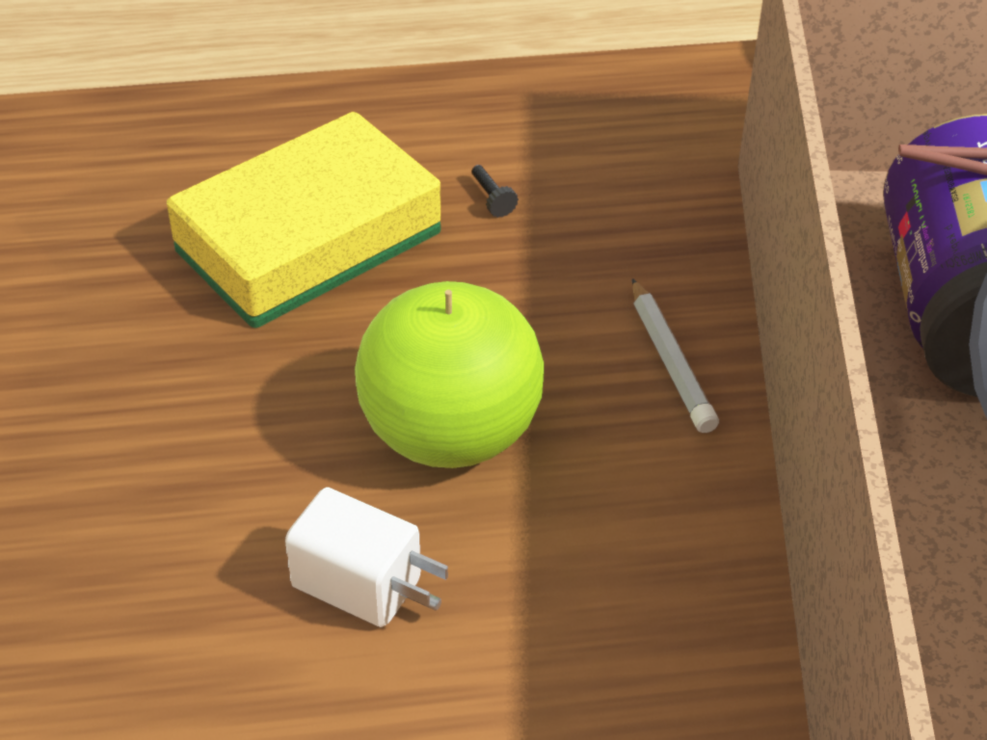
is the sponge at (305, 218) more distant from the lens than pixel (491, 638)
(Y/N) Y
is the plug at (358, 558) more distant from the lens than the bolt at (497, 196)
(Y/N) N
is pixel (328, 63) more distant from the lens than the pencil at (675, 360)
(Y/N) Y
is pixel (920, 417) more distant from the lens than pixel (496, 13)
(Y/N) N
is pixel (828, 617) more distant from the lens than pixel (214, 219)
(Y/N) N
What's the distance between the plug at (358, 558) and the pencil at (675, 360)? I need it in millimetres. 170 millimetres
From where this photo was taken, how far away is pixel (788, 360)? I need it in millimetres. 611 millimetres
